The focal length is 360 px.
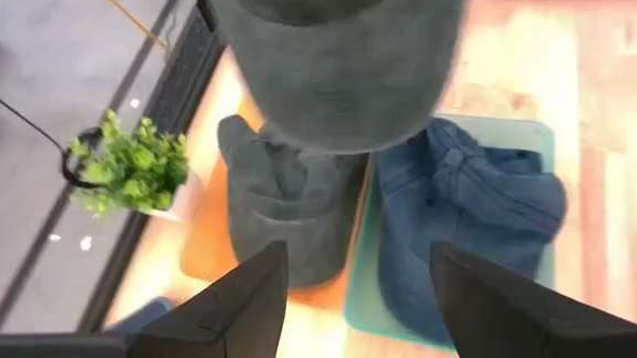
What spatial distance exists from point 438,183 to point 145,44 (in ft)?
7.246

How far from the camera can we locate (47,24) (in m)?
2.357

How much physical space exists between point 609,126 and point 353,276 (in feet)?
1.280

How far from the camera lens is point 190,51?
65.8 cm

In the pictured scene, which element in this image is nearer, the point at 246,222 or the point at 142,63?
the point at 246,222

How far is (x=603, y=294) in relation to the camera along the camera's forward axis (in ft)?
1.222

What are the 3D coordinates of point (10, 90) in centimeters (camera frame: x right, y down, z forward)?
(-180.4, -51.9, 211.4)

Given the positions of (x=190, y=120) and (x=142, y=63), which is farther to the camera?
(x=142, y=63)

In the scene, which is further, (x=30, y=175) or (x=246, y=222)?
(x=30, y=175)

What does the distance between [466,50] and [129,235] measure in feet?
1.842

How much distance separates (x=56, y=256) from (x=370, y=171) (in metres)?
1.690

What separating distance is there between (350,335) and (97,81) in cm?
218.1

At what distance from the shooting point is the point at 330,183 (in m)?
0.391

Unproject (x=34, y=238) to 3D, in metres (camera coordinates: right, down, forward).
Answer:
(-1.286, 0.272, 1.616)

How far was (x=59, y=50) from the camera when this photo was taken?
2209 millimetres

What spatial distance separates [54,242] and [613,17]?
1997 millimetres

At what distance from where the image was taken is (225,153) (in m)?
0.424

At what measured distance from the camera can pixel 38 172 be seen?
1.793m

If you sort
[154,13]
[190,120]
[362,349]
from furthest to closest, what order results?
[154,13], [190,120], [362,349]

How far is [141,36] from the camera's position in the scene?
7.012 ft

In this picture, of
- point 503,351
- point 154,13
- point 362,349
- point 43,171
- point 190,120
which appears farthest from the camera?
point 154,13

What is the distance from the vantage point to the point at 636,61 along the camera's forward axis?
495 mm

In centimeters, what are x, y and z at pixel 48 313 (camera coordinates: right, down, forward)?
(-109.7, 54.6, 143.7)
